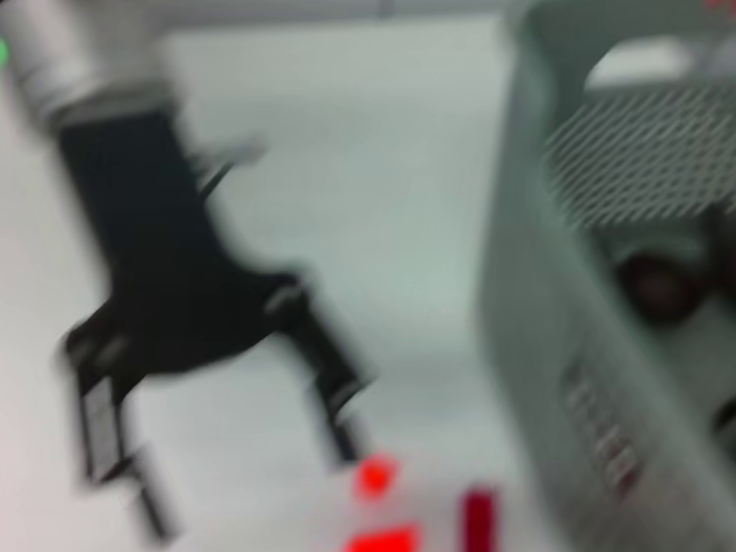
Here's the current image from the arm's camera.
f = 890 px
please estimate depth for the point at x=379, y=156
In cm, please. 61 centimeters
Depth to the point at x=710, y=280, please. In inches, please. 20 inches
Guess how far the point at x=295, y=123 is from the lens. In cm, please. 63 centimeters
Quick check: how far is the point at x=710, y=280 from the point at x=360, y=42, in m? 0.33 meters
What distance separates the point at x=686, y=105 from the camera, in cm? 46 centimeters
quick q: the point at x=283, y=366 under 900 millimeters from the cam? Yes
